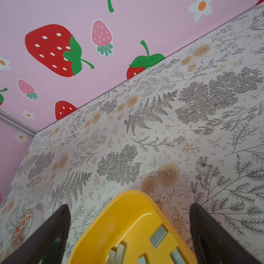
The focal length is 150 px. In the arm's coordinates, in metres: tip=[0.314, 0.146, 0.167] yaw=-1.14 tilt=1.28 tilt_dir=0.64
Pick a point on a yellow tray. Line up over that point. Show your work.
Yellow tray: at (127, 194)
Where the gripper would land: (179, 234)
Gap right in the image ≈ -0.063 m
Gap up in the image ≈ 0.051 m
Image right, in the arm's axes = (cos(yaw), sin(yaw)) = (cos(-1.14), sin(-1.14)) = (0.418, -0.909)
Image up, in the arm's axes = (-sin(yaw), cos(yaw)) = (0.909, 0.418)
Move = gap right × image right + gap up × image up = -0.063 × (0.418, -0.909) + 0.051 × (0.909, 0.418) = (0.020, 0.079) m
New position = tip + move = (0.314, 0.146) + (0.020, 0.079) = (0.334, 0.225) m
Length of the move = √(0.020² + 0.079²) = 0.081 m
Lined up before the move (within 0.02 m)? 0.081 ≥ 0.02, so no
